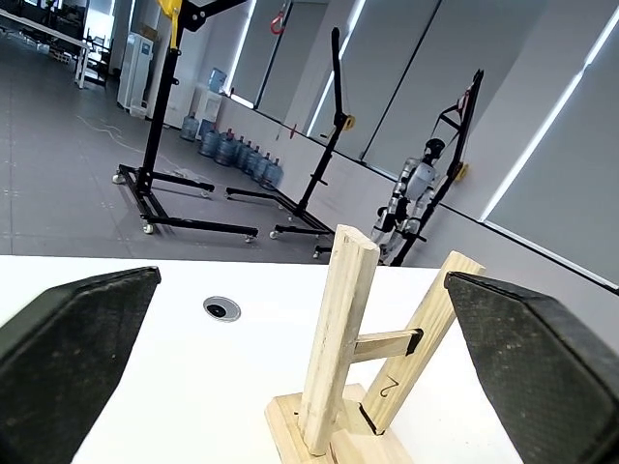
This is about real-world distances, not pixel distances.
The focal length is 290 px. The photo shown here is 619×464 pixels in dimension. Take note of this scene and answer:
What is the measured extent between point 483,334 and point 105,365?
0.096 meters

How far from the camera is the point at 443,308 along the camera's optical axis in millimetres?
257

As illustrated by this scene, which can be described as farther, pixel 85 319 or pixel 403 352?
pixel 403 352

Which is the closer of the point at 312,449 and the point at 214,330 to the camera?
the point at 312,449

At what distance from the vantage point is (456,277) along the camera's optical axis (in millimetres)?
92

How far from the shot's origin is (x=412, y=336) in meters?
0.271

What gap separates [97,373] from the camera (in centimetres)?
6.9

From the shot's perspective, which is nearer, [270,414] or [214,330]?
[270,414]

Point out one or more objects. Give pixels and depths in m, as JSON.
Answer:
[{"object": "seat board", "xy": [291, 425], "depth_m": 0.286}]

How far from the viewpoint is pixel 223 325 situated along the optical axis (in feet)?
1.369

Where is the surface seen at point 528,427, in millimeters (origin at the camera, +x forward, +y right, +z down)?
(61, 46, 36)

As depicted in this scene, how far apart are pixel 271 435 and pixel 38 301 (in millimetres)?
297

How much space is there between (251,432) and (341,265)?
0.693 ft

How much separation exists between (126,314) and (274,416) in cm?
26.3

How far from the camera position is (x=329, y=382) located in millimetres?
231

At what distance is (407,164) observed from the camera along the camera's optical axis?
80.15 inches

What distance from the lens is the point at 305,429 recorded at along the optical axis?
27.2 cm

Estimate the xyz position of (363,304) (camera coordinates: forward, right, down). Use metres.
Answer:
(0.202, 0.037, 0.036)
